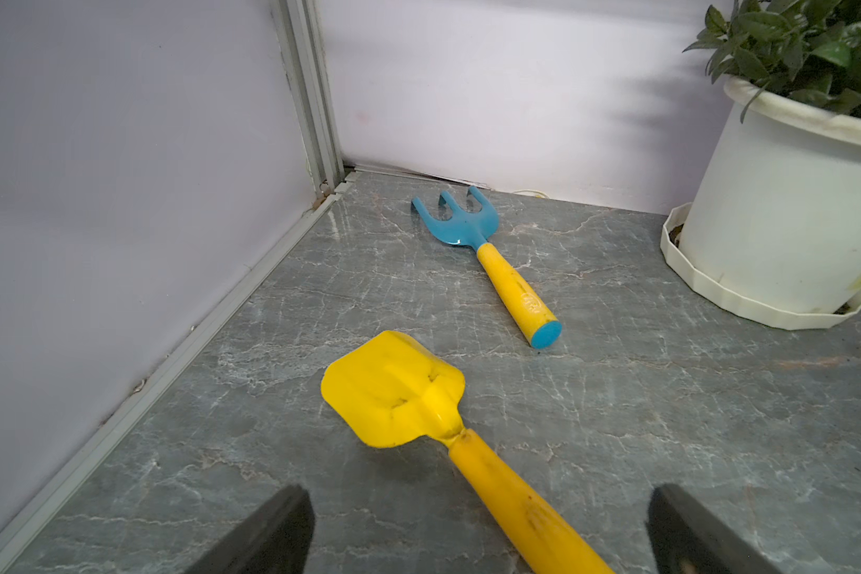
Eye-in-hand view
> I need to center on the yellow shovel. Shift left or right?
left
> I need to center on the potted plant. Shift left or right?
right
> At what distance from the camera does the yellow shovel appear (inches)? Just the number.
7.9
